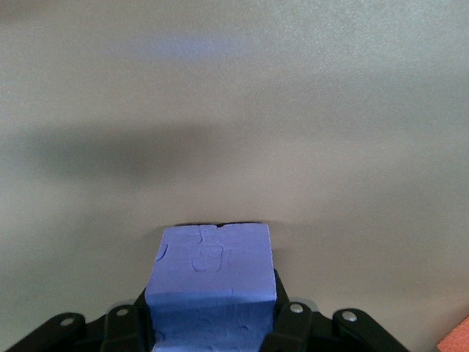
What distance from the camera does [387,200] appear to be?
170 millimetres

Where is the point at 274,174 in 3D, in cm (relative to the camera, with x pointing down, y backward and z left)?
(-0.2, -16.4, -2.2)

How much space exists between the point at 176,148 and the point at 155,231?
0.181 feet

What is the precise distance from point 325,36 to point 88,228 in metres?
0.175

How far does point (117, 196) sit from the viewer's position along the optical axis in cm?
16.9

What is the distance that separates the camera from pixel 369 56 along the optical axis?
144 mm

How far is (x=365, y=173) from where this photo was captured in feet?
0.538

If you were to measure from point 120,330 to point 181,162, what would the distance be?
0.089 meters

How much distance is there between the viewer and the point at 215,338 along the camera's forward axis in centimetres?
12.0

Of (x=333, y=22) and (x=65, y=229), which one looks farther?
(x=65, y=229)

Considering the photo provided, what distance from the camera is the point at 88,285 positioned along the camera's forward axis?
191mm

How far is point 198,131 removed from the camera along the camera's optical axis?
15.7 centimetres

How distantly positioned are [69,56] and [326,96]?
5.32 inches

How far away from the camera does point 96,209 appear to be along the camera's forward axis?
0.172 metres

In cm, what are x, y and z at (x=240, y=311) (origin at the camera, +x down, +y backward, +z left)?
(5.6, -11.7, -0.2)

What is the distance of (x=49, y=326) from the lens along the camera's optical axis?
102 millimetres

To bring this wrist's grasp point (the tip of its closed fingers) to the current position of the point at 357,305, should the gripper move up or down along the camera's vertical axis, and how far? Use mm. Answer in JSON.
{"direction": "down", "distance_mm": 29}

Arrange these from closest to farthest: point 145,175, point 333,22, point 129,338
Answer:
point 129,338 → point 333,22 → point 145,175

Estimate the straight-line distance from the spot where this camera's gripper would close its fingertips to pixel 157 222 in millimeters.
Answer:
51

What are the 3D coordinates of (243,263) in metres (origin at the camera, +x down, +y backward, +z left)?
(0.041, -0.134, -0.003)

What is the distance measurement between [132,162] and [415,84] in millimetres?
160

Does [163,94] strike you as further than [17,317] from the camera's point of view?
No

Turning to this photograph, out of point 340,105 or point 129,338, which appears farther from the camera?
point 340,105

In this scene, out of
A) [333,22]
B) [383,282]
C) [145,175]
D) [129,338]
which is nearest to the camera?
[129,338]

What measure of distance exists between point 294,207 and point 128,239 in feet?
0.347

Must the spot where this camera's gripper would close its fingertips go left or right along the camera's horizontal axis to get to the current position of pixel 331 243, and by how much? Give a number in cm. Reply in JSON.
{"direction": "right", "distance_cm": 7.1}

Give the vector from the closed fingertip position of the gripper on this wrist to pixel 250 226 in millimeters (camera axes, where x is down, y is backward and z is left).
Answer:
(-31, -4, -19)
